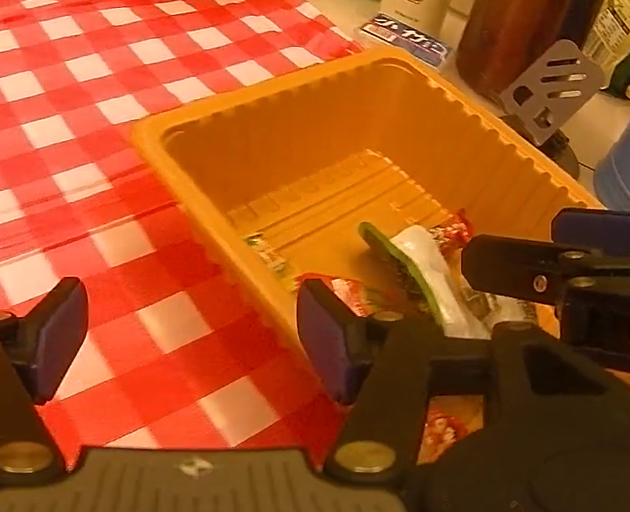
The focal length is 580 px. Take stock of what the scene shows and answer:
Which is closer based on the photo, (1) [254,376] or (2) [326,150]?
(1) [254,376]

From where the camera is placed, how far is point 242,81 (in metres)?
0.42

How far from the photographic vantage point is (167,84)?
40.0cm

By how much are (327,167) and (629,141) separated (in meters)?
0.26

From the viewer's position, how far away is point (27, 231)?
0.936ft

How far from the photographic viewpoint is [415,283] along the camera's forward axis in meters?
0.31

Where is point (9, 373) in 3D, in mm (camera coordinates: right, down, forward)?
(-43, 19, 77)

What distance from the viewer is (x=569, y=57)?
411 millimetres

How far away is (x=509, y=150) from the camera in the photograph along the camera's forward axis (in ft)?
1.14

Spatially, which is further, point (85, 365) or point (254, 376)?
point (254, 376)

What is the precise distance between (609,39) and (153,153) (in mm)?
541

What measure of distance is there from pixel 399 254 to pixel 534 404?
0.23 meters

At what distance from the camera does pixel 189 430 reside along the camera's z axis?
0.819ft

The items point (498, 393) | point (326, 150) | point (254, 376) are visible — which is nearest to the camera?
point (498, 393)

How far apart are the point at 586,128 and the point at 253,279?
0.43 m

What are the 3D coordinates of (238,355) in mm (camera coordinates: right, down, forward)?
(-36, 49, 281)

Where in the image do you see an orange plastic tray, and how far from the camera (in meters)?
(367, 73), 0.366 meters

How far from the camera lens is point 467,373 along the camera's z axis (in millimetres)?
95
